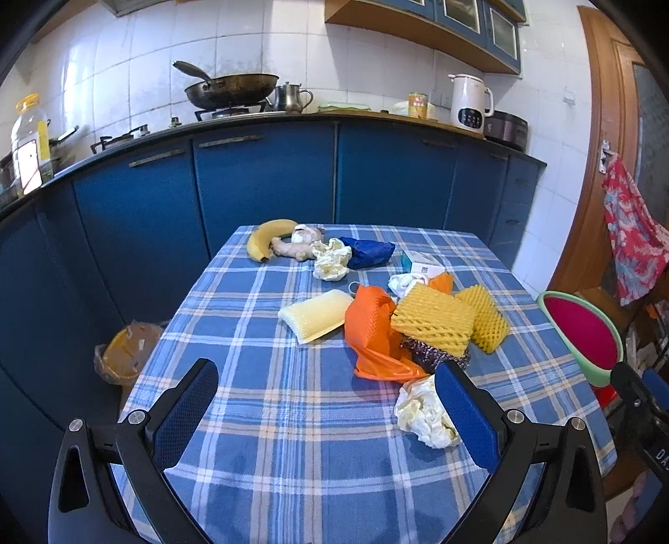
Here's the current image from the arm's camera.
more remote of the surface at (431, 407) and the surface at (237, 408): The surface at (237, 408).
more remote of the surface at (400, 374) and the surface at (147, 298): The surface at (147, 298).
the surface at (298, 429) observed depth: 0.191 m.
